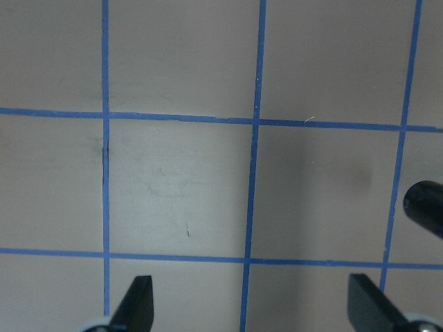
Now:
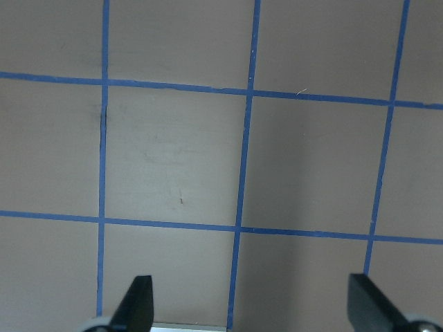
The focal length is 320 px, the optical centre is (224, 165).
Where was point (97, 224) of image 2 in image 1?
[102, 259]
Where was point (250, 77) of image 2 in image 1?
[256, 106]
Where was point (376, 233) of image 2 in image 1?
[390, 261]
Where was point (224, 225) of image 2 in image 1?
[233, 257]
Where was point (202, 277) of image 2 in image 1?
[211, 310]
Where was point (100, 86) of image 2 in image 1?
[101, 120]
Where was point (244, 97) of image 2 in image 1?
[250, 126]
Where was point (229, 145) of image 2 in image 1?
[236, 176]
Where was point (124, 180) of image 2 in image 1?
[129, 214]
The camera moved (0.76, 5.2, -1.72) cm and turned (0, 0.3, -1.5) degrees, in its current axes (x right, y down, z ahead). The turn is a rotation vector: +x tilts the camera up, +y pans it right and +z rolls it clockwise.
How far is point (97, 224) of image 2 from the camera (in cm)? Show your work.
Same point in image 1: (102, 259)
Lens distortion: small
Without the rotation = (102, 259) rotated by (0, -0.3, 1.5) degrees = (98, 256)
Disparity in y = 256 - 224 = 32 px
Pixels from centre = 256 - 165 = 91 px
Depth = (focal length × move down - pixels from centre × move ahead) / disparity = (320 × 5.2 - 91 × (-1.72)) / 32 = (1664 - (-156.52)) / 32 = 1820.52 / 32 = 56.9 cm
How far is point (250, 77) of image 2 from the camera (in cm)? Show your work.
Same point in image 1: (256, 106)
Lens distortion: small
Without the rotation = (256, 106) rotated by (0, -0.3, 1.5) degrees = (256, 107)
Disparity in y = 107 - 77 = 30 px
Pixels from centre = 107 - 165 = -58 px
Depth = (focal length × move down - pixels from centre × move ahead) / disparity = (320 × 5.2 - (-58) × (-1.72)) / 30 = (1664 - 99.76) / 30 = 1564.24 / 30 = 52.1 cm
